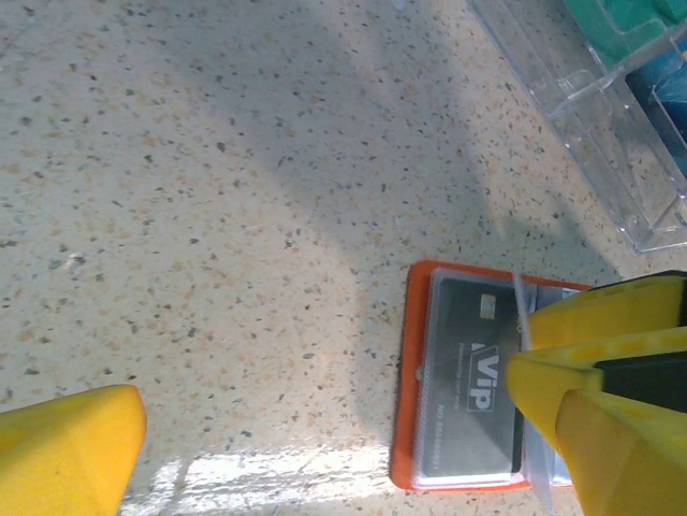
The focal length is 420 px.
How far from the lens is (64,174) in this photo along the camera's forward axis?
150mm

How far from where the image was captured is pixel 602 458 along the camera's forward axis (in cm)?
7.8

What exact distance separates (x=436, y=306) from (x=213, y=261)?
9.7 cm

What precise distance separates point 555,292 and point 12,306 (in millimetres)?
233

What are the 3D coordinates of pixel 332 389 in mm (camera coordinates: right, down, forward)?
(-5, 56, 177)

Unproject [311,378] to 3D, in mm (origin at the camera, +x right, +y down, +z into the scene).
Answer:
(-13, 51, 174)

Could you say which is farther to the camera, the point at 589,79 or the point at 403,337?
the point at 589,79

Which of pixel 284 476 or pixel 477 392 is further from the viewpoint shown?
pixel 477 392

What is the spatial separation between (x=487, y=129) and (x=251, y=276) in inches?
5.63

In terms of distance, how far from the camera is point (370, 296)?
0.612 ft

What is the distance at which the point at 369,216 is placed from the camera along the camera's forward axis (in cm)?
19.0

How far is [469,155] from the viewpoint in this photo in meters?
0.212

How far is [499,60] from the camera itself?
22.4 centimetres

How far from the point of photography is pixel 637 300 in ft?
0.551

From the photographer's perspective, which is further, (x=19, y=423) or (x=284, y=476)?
(x=284, y=476)

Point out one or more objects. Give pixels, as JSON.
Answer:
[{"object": "clear plastic tray", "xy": [601, 140]}]

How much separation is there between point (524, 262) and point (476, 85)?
0.315ft

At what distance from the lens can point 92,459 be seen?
3.02 inches
